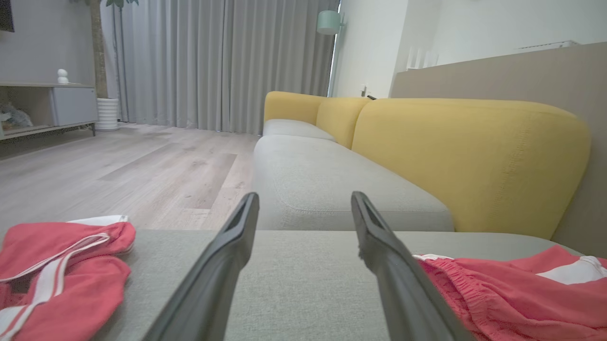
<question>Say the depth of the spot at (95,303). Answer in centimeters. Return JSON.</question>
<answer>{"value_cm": 18.9}</answer>
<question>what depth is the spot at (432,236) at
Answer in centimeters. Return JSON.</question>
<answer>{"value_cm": 44.9}</answer>
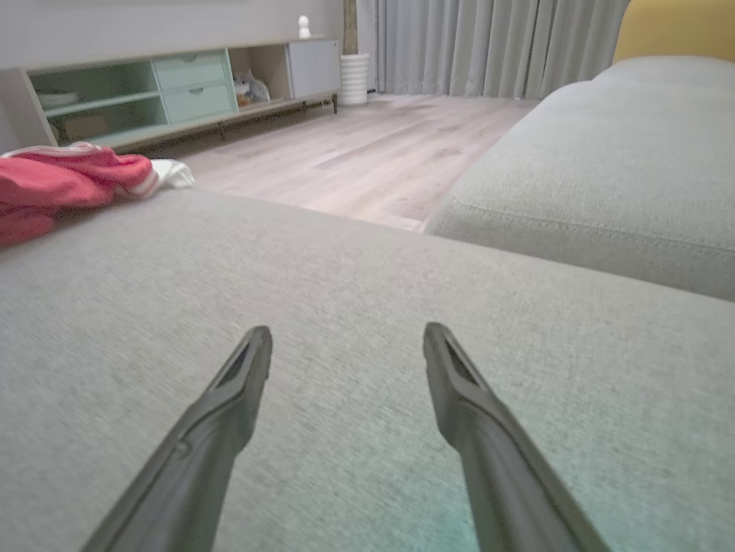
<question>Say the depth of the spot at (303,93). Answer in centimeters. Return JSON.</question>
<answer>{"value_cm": 260.3}</answer>
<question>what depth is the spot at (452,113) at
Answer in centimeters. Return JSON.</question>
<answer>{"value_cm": 274.9}</answer>
